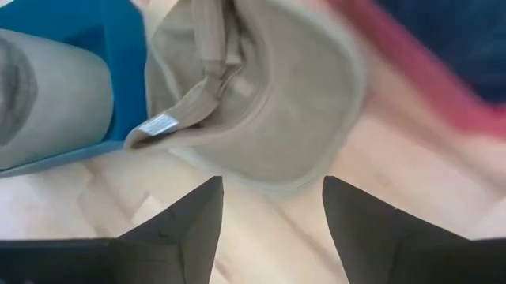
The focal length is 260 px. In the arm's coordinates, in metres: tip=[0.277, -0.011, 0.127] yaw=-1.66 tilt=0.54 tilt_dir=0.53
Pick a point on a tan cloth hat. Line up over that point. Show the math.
Tan cloth hat: pixel (255, 70)
Going straight down, the gripper lands at: (310, 174)
Offset right in the image ≈ -0.052 m
Offset up in the image ≈ 0.103 m
Image right, in the arm's axes = (cos(yaw), sin(yaw)) = (cos(-1.66), sin(-1.66)) = (-0.089, -0.996)
Image up, in the arm's axes = (-sin(yaw), cos(yaw)) = (0.996, -0.089)
Move = offset right × image right + offset up × image up = -0.052 × (-0.089, -0.996) + 0.103 × (0.996, -0.089) = (0.107, 0.043) m
New position = tip + move = (0.277, -0.011) + (0.107, 0.043) = (0.384, 0.032) m
Length of the move = √(0.107² + 0.043²) = 0.115 m
Lined up already (within 0.02 m)? 0.115 ≥ 0.02, so no
